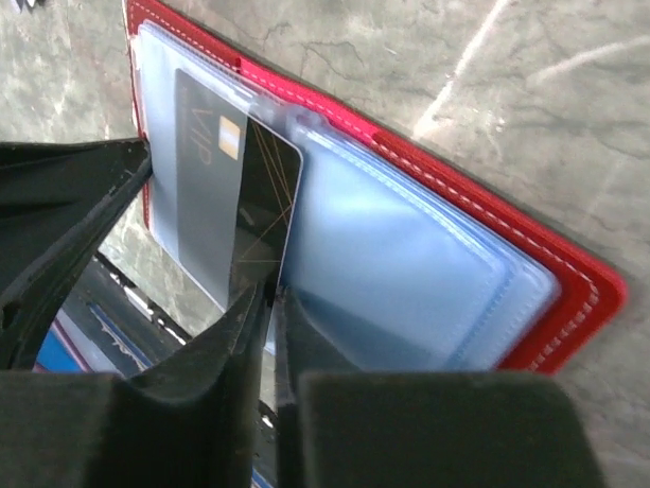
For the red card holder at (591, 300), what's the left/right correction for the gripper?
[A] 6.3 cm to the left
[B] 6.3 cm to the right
B
